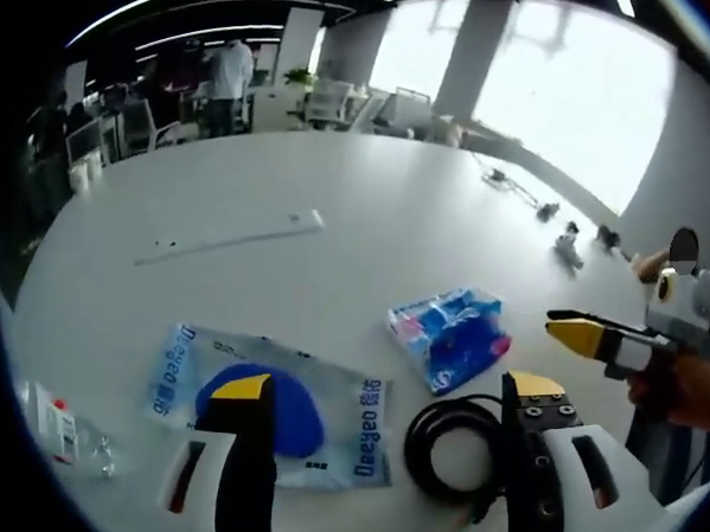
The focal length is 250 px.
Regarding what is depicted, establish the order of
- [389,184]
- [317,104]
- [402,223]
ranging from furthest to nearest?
[317,104] → [389,184] → [402,223]

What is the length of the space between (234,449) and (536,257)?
1.980ft

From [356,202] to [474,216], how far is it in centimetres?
28.4

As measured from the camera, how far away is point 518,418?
2.51 inches

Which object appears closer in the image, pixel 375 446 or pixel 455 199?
pixel 375 446

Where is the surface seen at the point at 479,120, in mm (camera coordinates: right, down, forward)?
(1223, -1511, 2028)

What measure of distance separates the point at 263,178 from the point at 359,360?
0.420m

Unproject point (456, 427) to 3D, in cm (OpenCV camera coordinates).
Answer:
(9.2, 15.3, 18.8)

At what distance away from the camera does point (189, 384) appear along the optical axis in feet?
0.545

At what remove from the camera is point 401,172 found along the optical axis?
642mm

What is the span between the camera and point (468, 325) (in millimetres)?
256

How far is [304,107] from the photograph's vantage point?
2538 millimetres

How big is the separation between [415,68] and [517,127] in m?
1.808

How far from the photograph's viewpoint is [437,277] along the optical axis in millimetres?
344

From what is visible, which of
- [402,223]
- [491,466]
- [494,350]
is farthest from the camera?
[402,223]

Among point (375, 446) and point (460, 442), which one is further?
point (460, 442)

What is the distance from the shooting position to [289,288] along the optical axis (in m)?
0.285

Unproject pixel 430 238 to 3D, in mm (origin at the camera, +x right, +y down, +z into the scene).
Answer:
(130, -47, 418)

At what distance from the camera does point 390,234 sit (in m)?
0.404

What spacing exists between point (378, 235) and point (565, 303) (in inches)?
15.26

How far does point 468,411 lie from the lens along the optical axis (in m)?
0.196

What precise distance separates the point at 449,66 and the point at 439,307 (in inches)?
121.07

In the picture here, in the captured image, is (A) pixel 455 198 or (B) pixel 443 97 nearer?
(A) pixel 455 198
